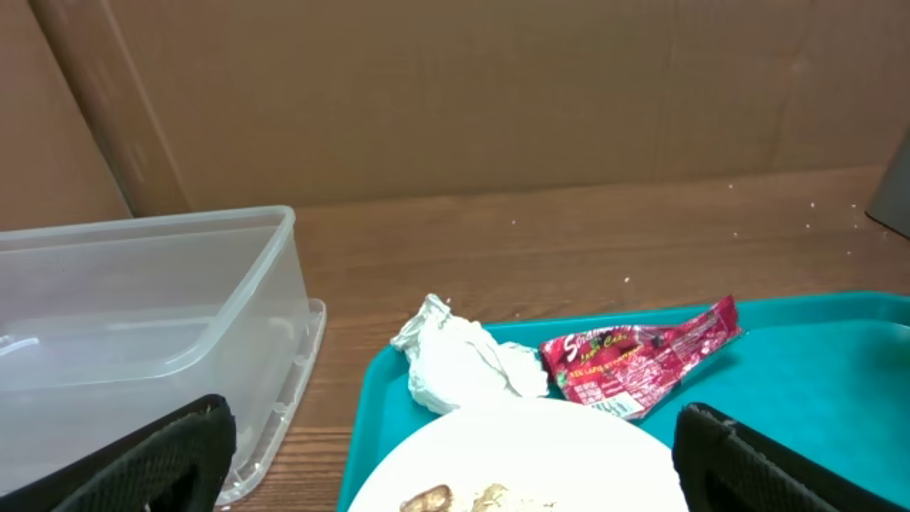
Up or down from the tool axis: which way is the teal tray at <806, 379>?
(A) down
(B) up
A
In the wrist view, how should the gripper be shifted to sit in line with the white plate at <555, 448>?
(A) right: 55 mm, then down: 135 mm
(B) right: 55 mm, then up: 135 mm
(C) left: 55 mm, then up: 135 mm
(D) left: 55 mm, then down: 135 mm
A
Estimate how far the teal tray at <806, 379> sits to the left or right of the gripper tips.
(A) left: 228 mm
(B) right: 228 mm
B
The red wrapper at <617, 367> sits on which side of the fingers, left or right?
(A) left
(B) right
B
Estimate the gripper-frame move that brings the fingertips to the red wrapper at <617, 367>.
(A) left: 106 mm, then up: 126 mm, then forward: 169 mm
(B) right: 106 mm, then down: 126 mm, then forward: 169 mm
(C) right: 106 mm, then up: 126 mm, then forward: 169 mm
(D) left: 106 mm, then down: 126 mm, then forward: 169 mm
B
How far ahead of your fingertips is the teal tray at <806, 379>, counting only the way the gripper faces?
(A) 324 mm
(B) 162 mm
B
